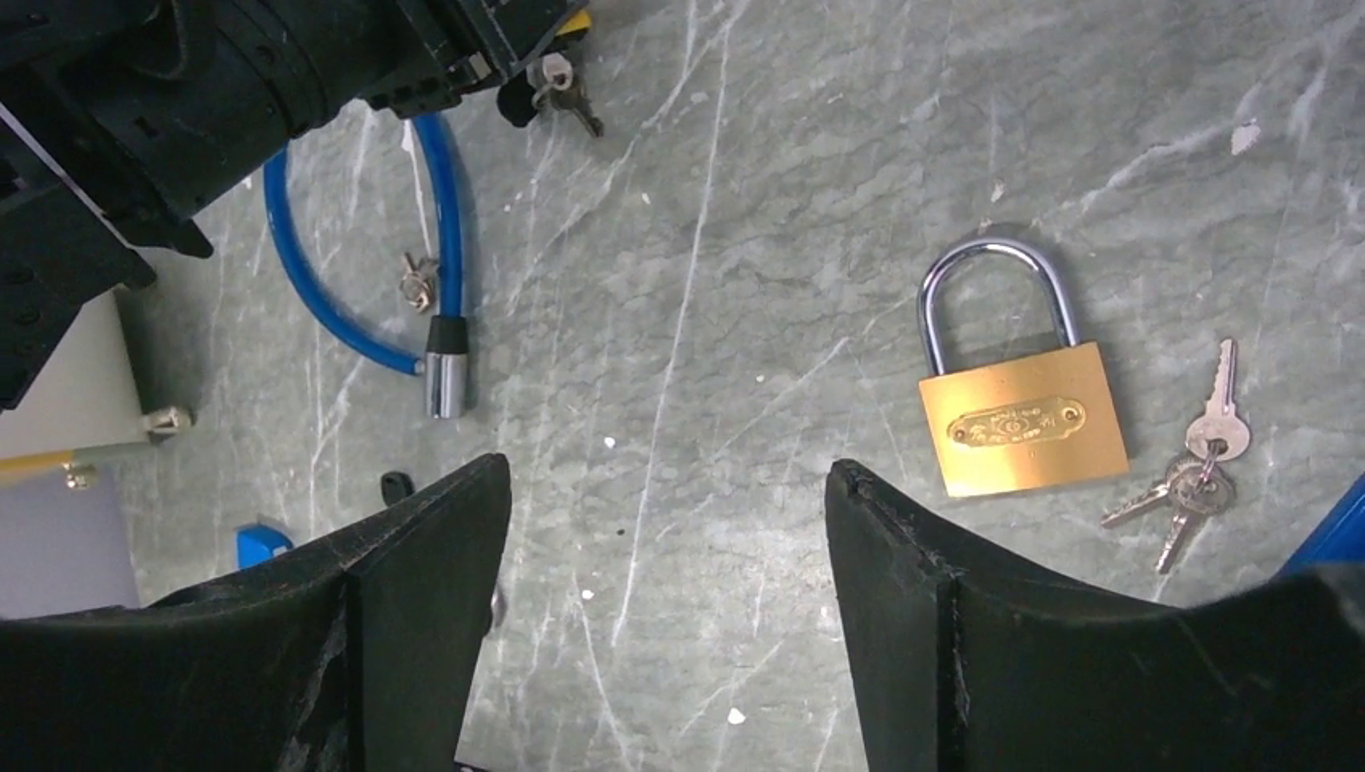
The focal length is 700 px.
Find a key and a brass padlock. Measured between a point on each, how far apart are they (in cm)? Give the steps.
Key: pixel (1216, 425), depth ≈ 24.9 cm
Brass padlock: pixel (1021, 414), depth ≈ 26.7 cm
Difference across the image ≈ 6.3 cm
Depth difference = 26.7 - 24.9 = 1.8 cm
Distance = √(difference across the image² + depth difference²) = √(6.3² + 1.8²) = 6.6 cm
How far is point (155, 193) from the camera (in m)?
0.217
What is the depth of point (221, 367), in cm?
56.7
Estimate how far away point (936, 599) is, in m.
0.079
